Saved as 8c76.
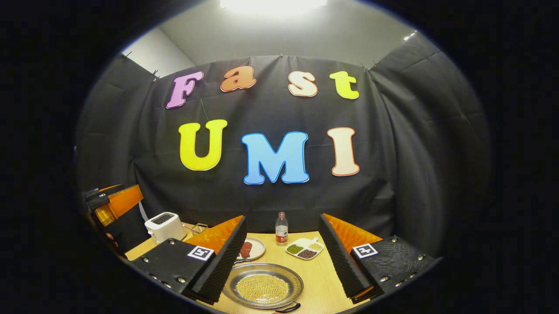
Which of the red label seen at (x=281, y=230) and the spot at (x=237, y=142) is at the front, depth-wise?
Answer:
Going with the red label seen at (x=281, y=230).
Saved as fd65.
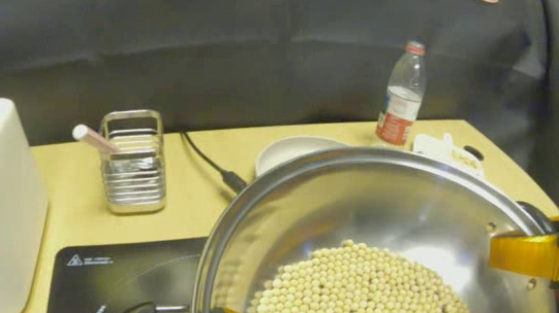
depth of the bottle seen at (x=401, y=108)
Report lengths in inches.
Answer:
It's roughly 21.5 inches from the lens.
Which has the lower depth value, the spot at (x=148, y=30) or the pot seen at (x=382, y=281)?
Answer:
The pot seen at (x=382, y=281), by the look of it.
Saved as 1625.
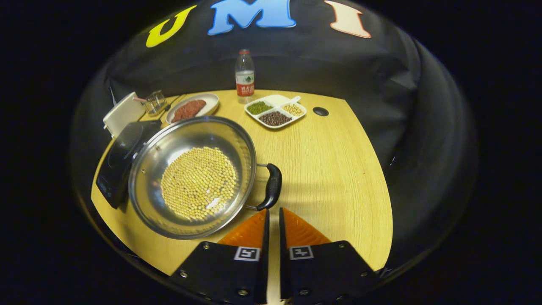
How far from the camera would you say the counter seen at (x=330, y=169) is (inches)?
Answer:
Roughly 10.8 inches from the viewpoint.
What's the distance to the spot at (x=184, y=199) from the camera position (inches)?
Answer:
Roughly 8.2 inches from the viewpoint.
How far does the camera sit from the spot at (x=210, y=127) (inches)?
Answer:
Somewhere near 10.6 inches.
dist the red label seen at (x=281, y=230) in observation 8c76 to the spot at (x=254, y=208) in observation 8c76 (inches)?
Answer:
Roughly 8.7 inches.
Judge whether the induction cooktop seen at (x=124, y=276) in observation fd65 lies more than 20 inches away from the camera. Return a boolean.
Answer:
false
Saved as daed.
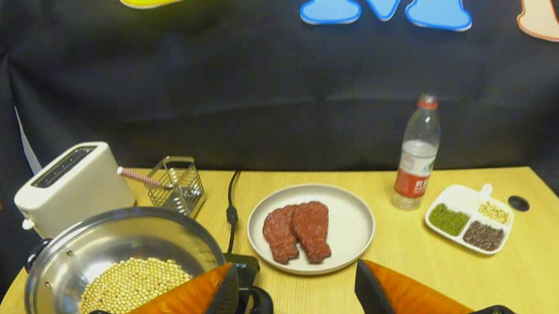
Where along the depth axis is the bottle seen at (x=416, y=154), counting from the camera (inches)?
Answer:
Around 15.4 inches.
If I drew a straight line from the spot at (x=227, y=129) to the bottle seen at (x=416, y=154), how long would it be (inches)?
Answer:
That's roughly 15.3 inches.
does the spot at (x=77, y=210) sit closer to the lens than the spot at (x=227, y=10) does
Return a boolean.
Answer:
true
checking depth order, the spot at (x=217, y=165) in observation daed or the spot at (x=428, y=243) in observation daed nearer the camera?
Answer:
The spot at (x=428, y=243) in observation daed is closer to the camera.
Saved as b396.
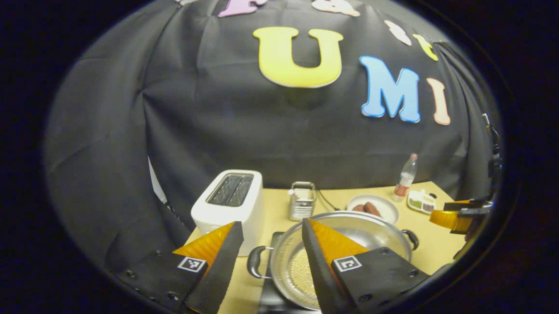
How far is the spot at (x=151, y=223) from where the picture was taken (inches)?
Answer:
The depth is 15.3 inches.
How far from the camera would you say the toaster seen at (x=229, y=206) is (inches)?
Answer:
Maybe 11.1 inches.
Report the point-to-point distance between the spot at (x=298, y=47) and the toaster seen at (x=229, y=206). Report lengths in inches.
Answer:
Somewhere around 24.2 inches.
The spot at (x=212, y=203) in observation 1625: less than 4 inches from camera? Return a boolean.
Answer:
false
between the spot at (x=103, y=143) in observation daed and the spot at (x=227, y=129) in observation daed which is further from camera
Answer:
Looks like the spot at (x=227, y=129) in observation daed.
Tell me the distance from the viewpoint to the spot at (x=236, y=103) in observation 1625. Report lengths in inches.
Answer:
The camera is 17.6 inches from the spot at (x=236, y=103) in observation 1625.
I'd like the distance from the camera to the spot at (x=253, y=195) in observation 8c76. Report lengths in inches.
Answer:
That's 28.7 inches.
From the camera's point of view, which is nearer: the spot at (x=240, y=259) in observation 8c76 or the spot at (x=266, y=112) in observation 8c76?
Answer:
Pretty sure it's the spot at (x=240, y=259) in observation 8c76.
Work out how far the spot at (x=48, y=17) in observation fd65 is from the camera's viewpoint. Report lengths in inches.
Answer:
Depth: 13.7 inches.
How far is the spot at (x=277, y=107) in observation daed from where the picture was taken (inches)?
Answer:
Approximately 21.3 inches.
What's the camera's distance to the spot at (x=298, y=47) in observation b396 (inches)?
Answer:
Roughly 16.9 inches from the viewpoint.
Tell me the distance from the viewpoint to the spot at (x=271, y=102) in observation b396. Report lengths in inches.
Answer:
19.8 inches.
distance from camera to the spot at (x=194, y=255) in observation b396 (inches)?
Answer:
2.9 inches, roughly.
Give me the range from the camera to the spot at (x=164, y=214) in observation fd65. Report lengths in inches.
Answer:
15.6 inches.
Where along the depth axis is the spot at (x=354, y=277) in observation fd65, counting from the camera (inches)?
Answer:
Estimated at 9.3 inches.
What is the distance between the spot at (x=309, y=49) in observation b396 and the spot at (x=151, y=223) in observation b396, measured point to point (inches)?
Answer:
It's about 38.2 inches.
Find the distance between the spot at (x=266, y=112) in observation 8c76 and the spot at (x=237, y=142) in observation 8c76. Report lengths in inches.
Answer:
About 9.6 inches, straight-line.
